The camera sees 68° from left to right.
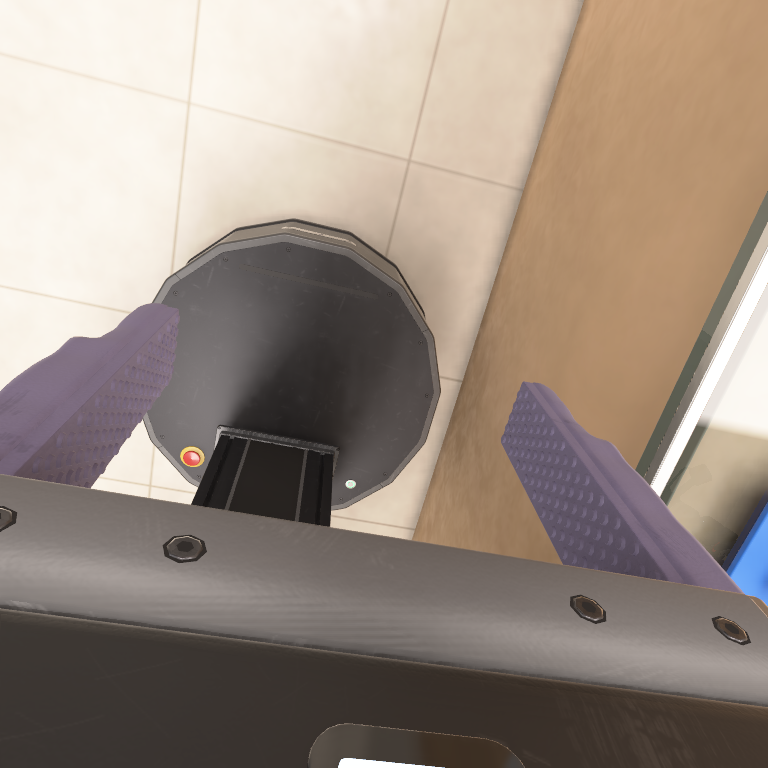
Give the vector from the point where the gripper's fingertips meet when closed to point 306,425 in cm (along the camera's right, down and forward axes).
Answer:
(-14.3, 8.4, 94.2)

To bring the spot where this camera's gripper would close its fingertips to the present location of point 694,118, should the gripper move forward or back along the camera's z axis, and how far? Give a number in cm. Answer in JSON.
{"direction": "forward", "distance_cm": 47.1}

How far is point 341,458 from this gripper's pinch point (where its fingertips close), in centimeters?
99.1

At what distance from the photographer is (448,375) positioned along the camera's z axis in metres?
1.375

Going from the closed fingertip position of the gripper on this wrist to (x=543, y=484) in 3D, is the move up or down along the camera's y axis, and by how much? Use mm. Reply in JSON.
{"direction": "down", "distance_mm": 29}

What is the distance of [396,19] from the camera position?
1.079m

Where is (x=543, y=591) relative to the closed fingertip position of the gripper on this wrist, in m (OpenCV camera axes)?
(0.032, 0.028, -0.112)

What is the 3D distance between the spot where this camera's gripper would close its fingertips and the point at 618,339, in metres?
0.622

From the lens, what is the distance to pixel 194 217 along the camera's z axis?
1.199 meters

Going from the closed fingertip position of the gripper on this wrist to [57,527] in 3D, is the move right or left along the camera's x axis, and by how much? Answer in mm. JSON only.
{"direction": "left", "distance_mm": 26}

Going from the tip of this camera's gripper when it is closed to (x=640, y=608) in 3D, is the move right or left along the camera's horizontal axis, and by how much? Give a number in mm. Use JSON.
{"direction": "right", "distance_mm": 45}

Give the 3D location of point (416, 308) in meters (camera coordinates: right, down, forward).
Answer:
(0.060, -0.139, 1.049)

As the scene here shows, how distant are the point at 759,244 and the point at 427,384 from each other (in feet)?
2.326

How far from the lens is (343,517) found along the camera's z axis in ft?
4.988

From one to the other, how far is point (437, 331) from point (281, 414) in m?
0.431

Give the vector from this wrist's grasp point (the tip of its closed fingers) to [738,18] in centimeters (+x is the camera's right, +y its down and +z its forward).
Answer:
(39.3, -39.2, 42.8)

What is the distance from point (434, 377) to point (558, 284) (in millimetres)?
294

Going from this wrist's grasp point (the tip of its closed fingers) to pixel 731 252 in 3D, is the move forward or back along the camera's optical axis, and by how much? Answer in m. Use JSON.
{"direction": "forward", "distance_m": 0.367}

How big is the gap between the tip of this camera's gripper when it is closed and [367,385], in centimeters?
91.6

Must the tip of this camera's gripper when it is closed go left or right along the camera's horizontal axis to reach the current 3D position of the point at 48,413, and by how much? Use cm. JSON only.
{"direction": "left", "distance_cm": 5.0}
